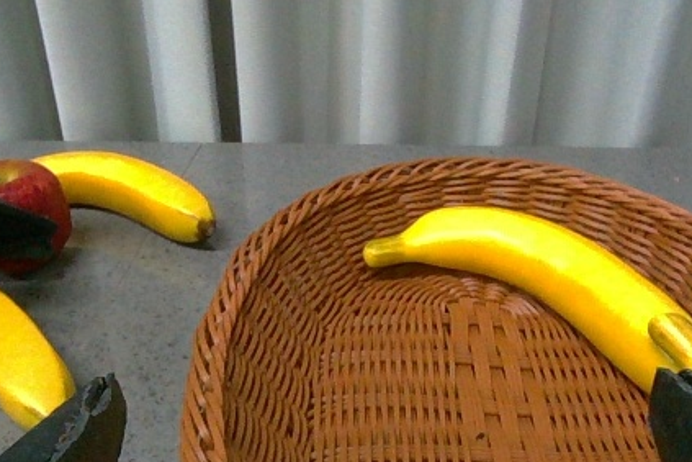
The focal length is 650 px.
Determine the axial distance between the fingertips and the apple. I need it in cm. Use a full sentence. Counting only the direction the gripper points, the apple is ahead of the jaw tips by 28.0 centimetres.
In the end effector's frame, what displacement reaches the wicker basket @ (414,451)? I need it in cm. Use a full sentence. Getting the fingertips onto the wicker basket requires moving 3.4 centimetres right, 14.4 centimetres down and 11.8 centimetres forward.
What's the horizontal offset of the apple from the tool tip in this view? I need it in cm. Use a full sentence. The TCP must translate sideways to align with the apple, by 18.6 centimetres left.
